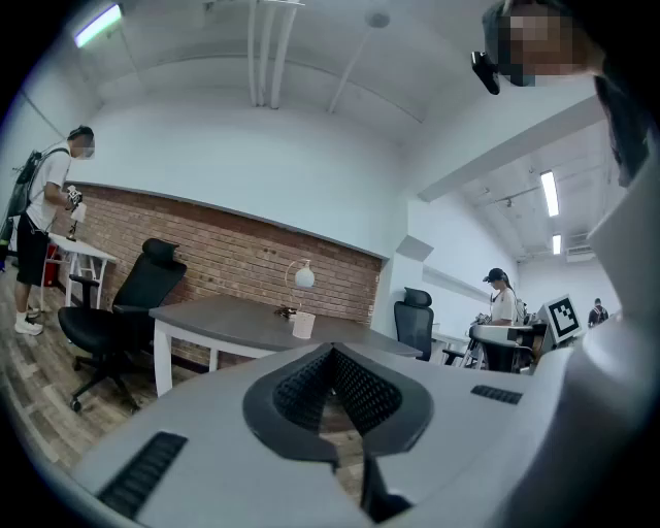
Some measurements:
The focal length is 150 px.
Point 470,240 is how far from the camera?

It's 2191 millimetres away.

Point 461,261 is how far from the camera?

It's 1977 millimetres away.

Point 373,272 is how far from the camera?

It's 1602 millimetres away.

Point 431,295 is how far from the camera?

It's 1879 millimetres away.

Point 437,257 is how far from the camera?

It's 1774 millimetres away.

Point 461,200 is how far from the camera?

It's 2299 millimetres away.

